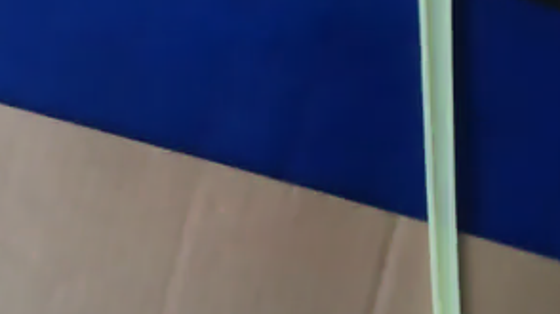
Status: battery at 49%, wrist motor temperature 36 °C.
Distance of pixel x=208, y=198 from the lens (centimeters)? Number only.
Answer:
36.4
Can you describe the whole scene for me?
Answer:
A deep blue surface fills the upper part of the view, meeting a tan, faintly creased surface along a slanting edge. A narrow pale green strip runs from top to bottom on the right side, crossing both. A small dark patch is just visible in the top right corner.
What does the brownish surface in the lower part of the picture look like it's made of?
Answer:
It looks like cardboard.
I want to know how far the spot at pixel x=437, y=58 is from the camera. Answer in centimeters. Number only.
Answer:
35.6
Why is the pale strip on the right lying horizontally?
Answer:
It isn't; it runs nearly vertically.
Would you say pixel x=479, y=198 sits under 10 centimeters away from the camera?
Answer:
No
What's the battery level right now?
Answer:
49%
